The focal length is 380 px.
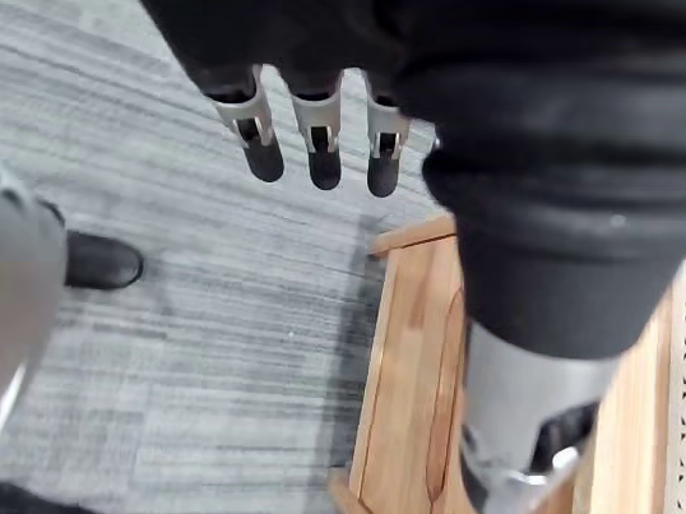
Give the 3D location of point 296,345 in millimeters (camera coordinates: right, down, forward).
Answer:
(-72, 137, 609)

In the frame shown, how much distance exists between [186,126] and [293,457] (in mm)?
517

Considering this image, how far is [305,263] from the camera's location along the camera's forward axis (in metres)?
0.623

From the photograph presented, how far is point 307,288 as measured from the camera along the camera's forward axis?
24.47 inches

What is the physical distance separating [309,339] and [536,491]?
550mm

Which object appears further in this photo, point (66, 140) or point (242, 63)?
point (66, 140)

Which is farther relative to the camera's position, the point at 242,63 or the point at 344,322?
the point at 344,322

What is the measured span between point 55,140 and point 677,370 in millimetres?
704

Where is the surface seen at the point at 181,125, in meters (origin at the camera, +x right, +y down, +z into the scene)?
(-0.234, -0.191, 0.582)

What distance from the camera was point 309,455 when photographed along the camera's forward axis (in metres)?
0.603

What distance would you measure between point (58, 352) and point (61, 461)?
0.131 metres

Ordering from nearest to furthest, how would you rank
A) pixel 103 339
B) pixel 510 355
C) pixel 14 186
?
pixel 510 355 → pixel 14 186 → pixel 103 339

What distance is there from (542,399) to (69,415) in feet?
1.975

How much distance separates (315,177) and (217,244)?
413mm

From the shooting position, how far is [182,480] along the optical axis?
21.44 inches

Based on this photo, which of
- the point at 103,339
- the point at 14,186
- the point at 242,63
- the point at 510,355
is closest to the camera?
the point at 510,355

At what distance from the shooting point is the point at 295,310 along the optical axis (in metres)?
0.612

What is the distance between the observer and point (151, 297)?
1.800 ft

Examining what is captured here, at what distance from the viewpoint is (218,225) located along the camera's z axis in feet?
1.918

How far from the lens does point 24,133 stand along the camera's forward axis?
52.3 cm

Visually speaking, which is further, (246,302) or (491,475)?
(246,302)

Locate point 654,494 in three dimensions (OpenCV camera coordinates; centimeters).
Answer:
(20.5, 15.6, 23.8)

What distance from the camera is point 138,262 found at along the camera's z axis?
539 mm
